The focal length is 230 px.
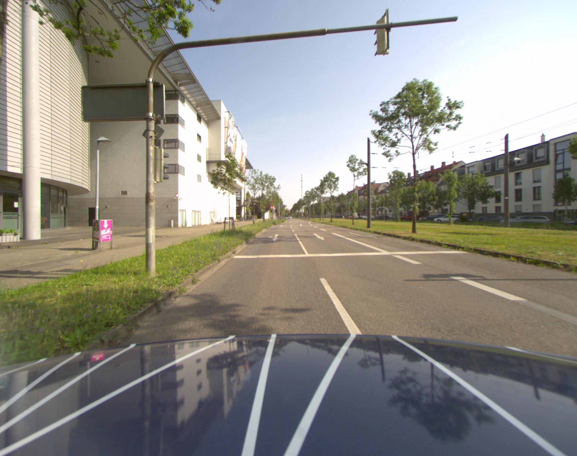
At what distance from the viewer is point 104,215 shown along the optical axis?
86.2 feet

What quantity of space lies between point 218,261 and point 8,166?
13.3 metres

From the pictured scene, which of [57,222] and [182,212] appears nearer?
[57,222]

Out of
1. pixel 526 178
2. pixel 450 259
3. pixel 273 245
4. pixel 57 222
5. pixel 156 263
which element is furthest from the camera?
pixel 526 178

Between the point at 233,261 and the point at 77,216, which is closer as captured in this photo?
the point at 233,261

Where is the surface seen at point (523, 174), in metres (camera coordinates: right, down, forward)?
(39.22, -9.06, 41.52)

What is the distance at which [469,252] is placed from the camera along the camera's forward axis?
9107 mm

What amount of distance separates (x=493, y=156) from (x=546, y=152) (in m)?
15.9

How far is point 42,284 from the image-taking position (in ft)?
16.6

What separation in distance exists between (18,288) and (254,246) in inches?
350

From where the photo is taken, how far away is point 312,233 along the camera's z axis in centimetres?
2074

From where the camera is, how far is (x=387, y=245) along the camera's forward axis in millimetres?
12030

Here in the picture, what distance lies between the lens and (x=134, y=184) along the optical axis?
85.8 feet

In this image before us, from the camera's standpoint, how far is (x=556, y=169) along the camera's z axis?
3682cm

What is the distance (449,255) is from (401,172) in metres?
35.1

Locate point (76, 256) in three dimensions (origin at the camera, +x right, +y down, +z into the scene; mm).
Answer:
(-8001, 1064, 8415)

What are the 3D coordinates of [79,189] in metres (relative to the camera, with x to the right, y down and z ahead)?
(-16.80, -3.08, 17.68)

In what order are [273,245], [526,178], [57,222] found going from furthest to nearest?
[526,178] > [57,222] > [273,245]

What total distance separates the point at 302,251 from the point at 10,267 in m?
9.78

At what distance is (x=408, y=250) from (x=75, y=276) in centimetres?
1164

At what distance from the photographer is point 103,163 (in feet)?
85.2

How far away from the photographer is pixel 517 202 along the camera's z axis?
42812 millimetres

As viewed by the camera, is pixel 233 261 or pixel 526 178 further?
pixel 526 178
